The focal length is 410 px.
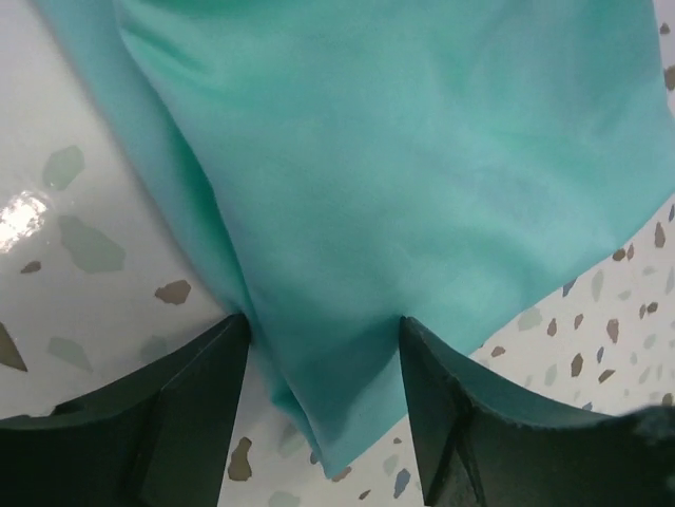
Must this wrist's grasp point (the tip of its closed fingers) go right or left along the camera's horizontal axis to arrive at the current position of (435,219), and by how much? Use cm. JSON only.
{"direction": "right", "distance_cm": 4.3}

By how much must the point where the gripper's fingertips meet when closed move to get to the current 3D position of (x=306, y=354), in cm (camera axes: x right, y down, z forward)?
(-0.6, 1.1, 0.1)

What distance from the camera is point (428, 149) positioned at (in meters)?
0.156

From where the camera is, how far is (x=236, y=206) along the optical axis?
0.128 meters

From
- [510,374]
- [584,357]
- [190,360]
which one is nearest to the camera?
[190,360]

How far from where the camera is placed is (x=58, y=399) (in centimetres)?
13.0

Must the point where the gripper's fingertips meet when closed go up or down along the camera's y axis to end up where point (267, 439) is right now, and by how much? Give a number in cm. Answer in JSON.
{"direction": "down", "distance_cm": 5.0}

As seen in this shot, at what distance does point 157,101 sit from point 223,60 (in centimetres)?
2.3

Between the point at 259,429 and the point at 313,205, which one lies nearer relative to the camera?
the point at 313,205

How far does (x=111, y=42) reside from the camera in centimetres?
11.2

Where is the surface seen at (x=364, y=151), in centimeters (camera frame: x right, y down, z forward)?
(0.7, -3.7, 14.3)

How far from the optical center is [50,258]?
0.121 metres

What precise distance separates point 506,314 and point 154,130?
0.167 meters

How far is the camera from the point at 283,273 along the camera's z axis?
0.137 metres

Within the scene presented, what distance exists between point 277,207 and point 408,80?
6.7 cm

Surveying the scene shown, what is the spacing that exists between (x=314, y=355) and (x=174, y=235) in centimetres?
6.4

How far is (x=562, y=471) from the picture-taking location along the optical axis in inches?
1.84

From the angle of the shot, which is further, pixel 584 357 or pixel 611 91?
pixel 584 357

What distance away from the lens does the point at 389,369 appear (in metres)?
0.164

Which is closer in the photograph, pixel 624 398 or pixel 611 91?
pixel 611 91

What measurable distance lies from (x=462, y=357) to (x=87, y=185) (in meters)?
0.118

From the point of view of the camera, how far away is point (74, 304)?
0.414 ft

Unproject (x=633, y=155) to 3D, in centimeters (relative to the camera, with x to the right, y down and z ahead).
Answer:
(15.1, -5.3, 21.2)

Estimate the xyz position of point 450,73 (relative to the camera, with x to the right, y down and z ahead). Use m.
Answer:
(0.041, -0.070, 0.157)

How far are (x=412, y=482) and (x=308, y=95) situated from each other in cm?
19.2

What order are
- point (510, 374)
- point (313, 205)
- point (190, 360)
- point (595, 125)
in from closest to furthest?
point (190, 360) < point (313, 205) < point (595, 125) < point (510, 374)

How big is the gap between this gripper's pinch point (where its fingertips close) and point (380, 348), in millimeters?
27
